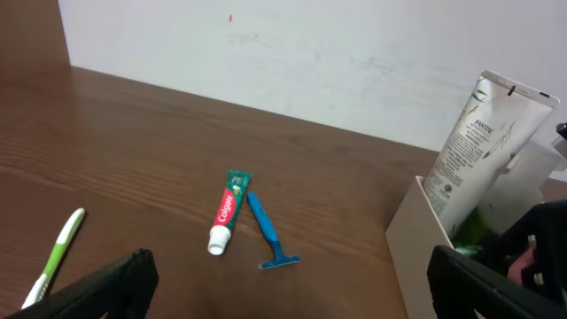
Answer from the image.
A hand sweeping in sideways from the left side of the frame would come level with which one first, the green toothbrush @ (69, 229) or the toothpaste tube @ (239, 177)?
Answer: The green toothbrush.
Suppose the wrist-camera picture is spun 180 degrees. Of the toothpaste tube @ (239, 177) or the blue razor @ (282, 260), which ends up closer to the image's bottom?
Answer: The toothpaste tube.
If I tell a helper to swap the green toothbrush @ (69, 229) with the toothpaste tube @ (239, 177), in which direction would they carry the green toothbrush @ (69, 229) across the image, left or right?
Answer: Right.
